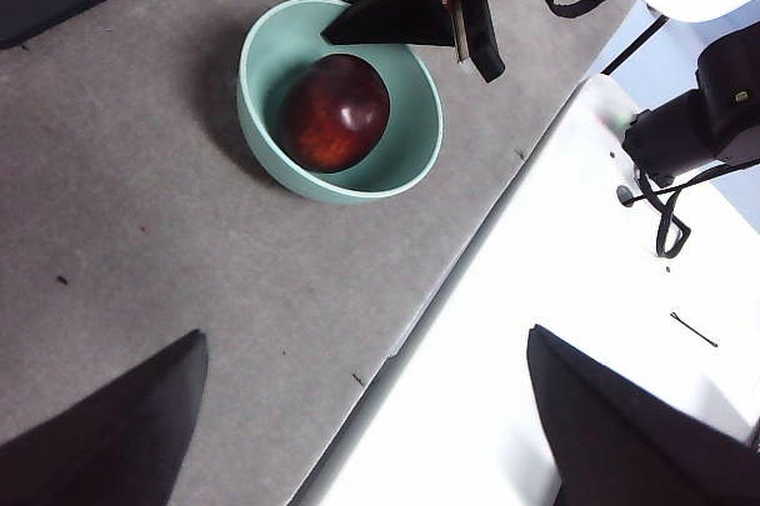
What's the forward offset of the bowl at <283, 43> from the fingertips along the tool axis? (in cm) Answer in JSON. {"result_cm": 23}
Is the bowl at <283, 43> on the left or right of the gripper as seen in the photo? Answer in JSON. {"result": "left"}
